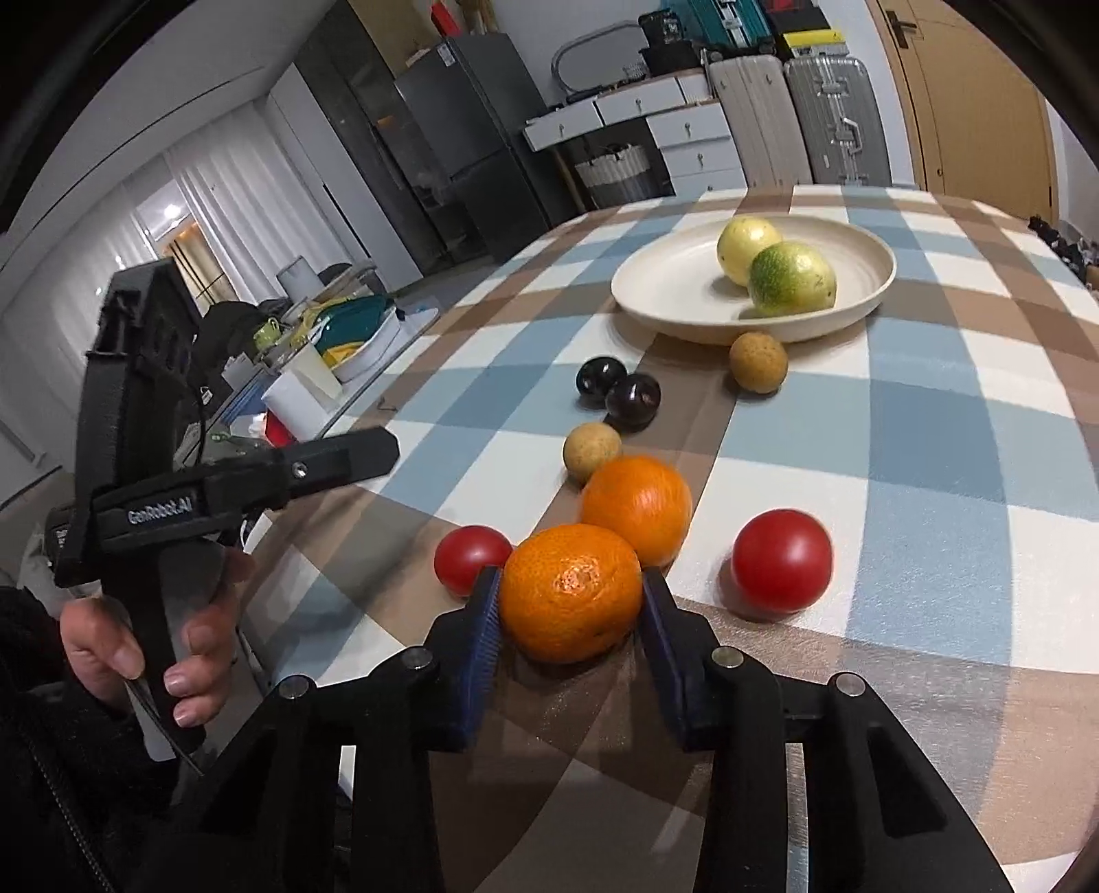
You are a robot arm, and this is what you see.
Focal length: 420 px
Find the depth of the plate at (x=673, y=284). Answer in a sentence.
The range from the camera to the plate at (x=673, y=284) is 28.6 cm.
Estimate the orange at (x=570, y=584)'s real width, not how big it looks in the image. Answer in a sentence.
From the image, the width of the orange at (x=570, y=584) is estimated at 3.7 cm.
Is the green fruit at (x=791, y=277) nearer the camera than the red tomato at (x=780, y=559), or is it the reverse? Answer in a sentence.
Of the green fruit at (x=791, y=277) and the red tomato at (x=780, y=559), nearest the camera position is the red tomato.
